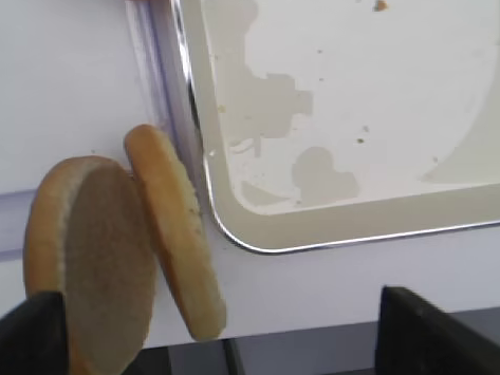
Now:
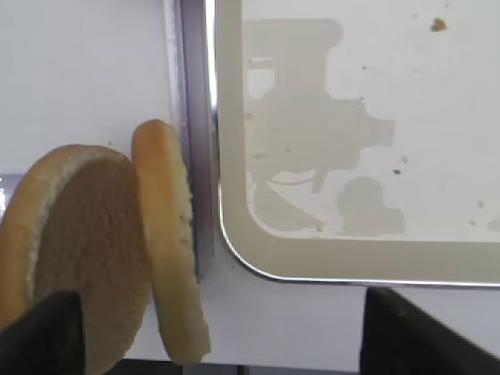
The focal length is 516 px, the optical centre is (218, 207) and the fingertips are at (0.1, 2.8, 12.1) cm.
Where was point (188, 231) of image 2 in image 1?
[199, 222]
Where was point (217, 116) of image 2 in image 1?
[196, 112]
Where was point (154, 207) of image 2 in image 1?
[166, 205]
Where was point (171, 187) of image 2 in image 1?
[177, 185]
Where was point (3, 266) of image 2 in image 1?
[34, 280]
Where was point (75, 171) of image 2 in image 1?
[81, 183]
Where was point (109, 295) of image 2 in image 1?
[123, 292]
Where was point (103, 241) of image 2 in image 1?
[109, 243]
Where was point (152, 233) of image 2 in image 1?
[168, 229]
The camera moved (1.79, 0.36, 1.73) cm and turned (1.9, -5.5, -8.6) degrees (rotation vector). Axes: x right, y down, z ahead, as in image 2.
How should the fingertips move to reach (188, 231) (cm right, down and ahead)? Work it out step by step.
In image 1: (199, 222)
Lens distortion: small
With the camera's turn undone = (199, 222) rotated by (-1.9, 5.5, 8.6) degrees = (245, 240)
Shift in x = 245 - 188 = 57 px
Pixels from centre = 245 - 218 = 27 px
Depth = (focal length × move right - pixels from centre × move ahead) / shift = (516 × 1.79 - 27 × 1.73) / 57 = (923.64 - 46.71) / 57 = 876.93 / 57 = 15.4 cm
Right of the camera = (x - centre x) × depth / focal length = (188 - 218) × 15.4 / 516 = -0.9 cm
Down from the camera = (y - centre y) × depth / focal length = (231 - 207) × 15.4 / 516 = 0.7 cm
Offset = (right, down, depth) - fingertips = (-0.9, 0.7, 15.4) - (0.1, 2.8, 12.1) = (-1.0, -2.1, 3.3) cm
Between the fingers? no
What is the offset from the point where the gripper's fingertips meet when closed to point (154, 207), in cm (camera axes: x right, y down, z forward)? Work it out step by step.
In image 1: (166, 205)
Lens distortion: small
With the camera's turn undone = (166, 205) rotated by (-1.9, 5.5, 8.6) degrees = (215, 218)
Shift in x = 215 - 154 = 61 px
Pixels from centre = 215 - 218 = -3 px
Depth = (focal length × move right - pixels from centre × move ahead) / shift = (516 × 1.79 - (-3) × 1.73) / 61 = (923.64 - (-5.19)) / 61 = 928.83 / 61 = 15.2 cm
Right of the camera = (x - centre x) × depth / focal length = (154 - 218) × 15.2 / 516 = -1.9 cm
Down from the camera = (y - centre y) × depth / focal length = (207 - 207) × 15.2 / 516 = 0.0 cm
Offset = (right, down, depth) - fingertips = (-1.9, 0.0, 15.2) - (0.1, 2.8, 12.1) = (-2.0, -2.8, 3.1) cm
Between the fingers? no
